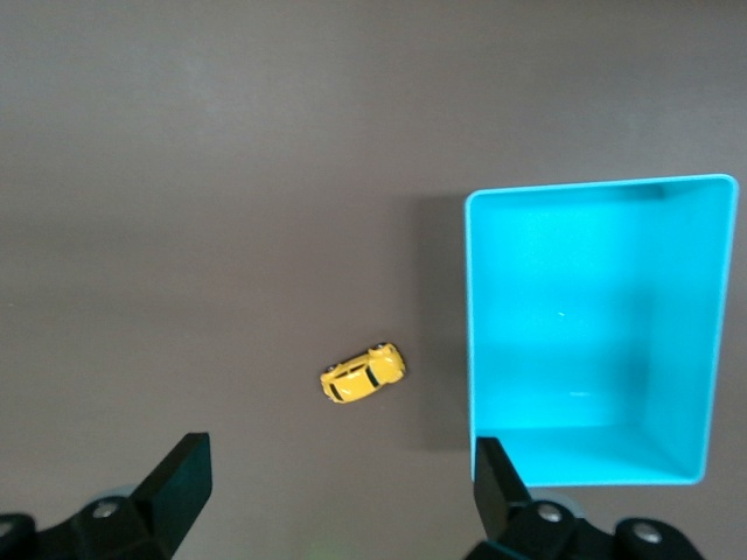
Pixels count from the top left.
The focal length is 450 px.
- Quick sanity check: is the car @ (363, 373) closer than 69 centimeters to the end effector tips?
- yep
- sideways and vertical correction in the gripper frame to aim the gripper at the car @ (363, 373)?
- left 0.1 centimeters, then down 9.4 centimeters
